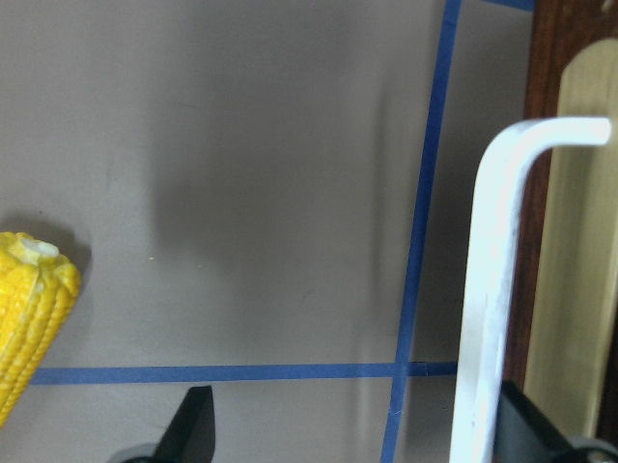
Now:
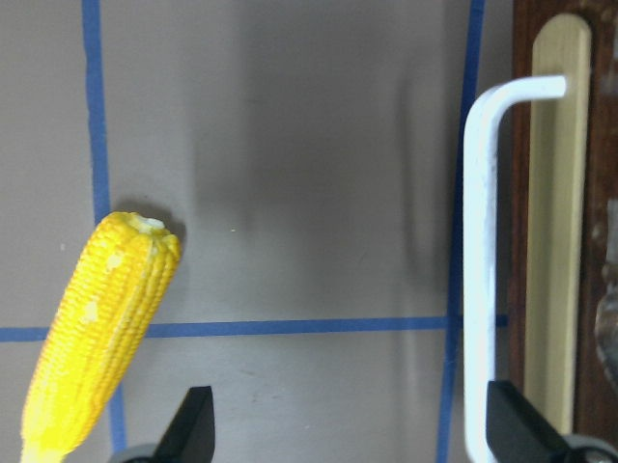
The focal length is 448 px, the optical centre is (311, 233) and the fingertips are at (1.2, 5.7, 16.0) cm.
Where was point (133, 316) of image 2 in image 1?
[9, 367]
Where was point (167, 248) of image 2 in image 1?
[59, 282]
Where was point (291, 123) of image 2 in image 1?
[230, 135]
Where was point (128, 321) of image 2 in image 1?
[2, 374]
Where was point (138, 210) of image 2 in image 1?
[29, 230]
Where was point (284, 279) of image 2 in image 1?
[211, 318]
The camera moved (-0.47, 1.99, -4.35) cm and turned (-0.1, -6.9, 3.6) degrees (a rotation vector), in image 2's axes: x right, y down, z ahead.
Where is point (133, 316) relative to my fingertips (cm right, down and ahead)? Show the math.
Same point in image 1: (9, 367)
Lens distortion: small
Without the rotation = (9, 367) rotated by (0.1, 6.9, -3.6) degrees = (90, 373)
Disparity in y = 373 - 316 = 57 px
Pixels from centre = 373 - 233 = 140 px
Depth = (focal length * move down - pixels from centre * move ahead) / disparity = (448 * 1.99 - 140 * (-4.35)) / 57 = (891.52 - (-609)) / 57 = 1500.52 / 57 = 26.3 cm
Right of the camera = (x - centre x) * depth / focal length = (133 - 311) * 26.3 / 448 = -10.4 cm
Down from the camera = (y - centre y) * depth / focal length = (316 - 233) * 26.3 / 448 = 4.9 cm
Offset = (right, down, depth) - fingertips = (-10.4, 4.9, 26.3) - (1.2, 5.7, 16.0) = (-11.6, -0.8, 10.3) cm
Would the fingertips close on that exact spot? no
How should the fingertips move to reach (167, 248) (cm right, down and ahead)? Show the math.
Same point in image 1: (59, 282)
Lens distortion: small
Without the rotation = (59, 282) rotated by (0.1, 6.9, -3.6) degrees = (129, 292)
Disparity in y = 292 - 248 = 44 px
Pixels from centre = 292 - 233 = 59 px
Depth = (focal length * move down - pixels from centre * move ahead) / disparity = (448 * 1.99 - 59 * (-4.35)) / 44 = (891.52 - (-256.65)) / 44 = 1148.17 / 44 = 26.1 cm
Right of the camera = (x - centre x) * depth / focal length = (167 - 311) * 26.1 / 448 = -8.4 cm
Down from the camera = (y - centre y) * depth / focal length = (248 - 233) * 26.1 / 448 = 0.9 cm
Offset = (right, down, depth) - fingertips = (-8.4, 0.9, 26.1) - (1.2, 5.7, 16.0) = (-9.6, -4.8, 10.1) cm
Would the fingertips close on that exact spot? no
